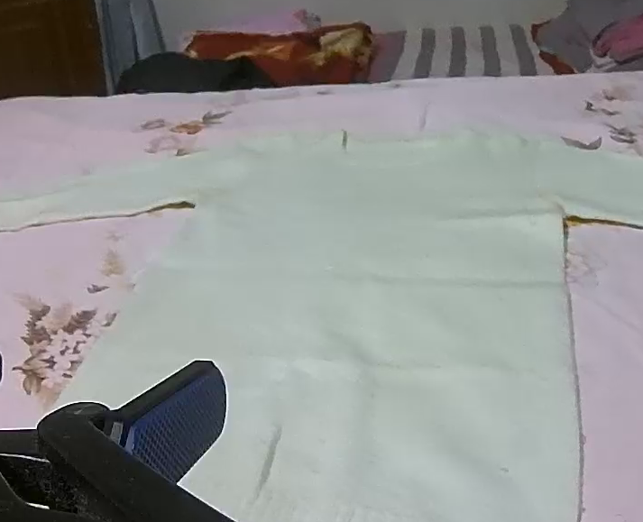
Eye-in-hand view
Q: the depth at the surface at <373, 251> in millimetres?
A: 597 millimeters
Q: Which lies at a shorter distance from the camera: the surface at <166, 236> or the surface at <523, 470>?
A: the surface at <523, 470>
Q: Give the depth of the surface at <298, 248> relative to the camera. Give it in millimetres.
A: 616 millimeters
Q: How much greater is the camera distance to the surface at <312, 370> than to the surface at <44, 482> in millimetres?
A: 390 millimeters
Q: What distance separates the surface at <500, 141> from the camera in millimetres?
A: 745 millimeters
